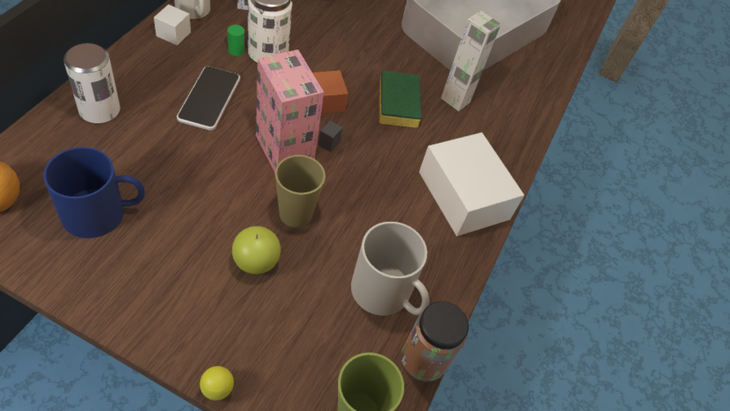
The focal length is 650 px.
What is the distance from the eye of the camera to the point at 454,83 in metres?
1.202

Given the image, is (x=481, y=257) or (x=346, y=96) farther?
(x=346, y=96)

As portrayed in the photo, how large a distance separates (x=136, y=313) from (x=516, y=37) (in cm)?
89.5

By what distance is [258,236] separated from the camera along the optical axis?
93.2 centimetres

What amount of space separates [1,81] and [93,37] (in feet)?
0.696

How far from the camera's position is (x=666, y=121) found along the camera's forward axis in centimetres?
222.1

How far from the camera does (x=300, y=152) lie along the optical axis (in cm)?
105.4

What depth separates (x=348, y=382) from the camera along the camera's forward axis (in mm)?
844

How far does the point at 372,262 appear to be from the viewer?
1.004 meters

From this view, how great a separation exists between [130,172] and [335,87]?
0.377 m

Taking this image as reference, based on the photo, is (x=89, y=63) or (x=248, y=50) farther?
(x=248, y=50)

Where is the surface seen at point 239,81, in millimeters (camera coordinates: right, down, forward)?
(-231, -228, 1190)

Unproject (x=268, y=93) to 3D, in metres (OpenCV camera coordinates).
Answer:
(-0.147, -0.170, 0.985)

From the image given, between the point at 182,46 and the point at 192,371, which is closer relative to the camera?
the point at 192,371

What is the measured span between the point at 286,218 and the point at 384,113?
28.6cm

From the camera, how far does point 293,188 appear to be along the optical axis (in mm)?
1030

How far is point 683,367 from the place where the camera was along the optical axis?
167.4cm
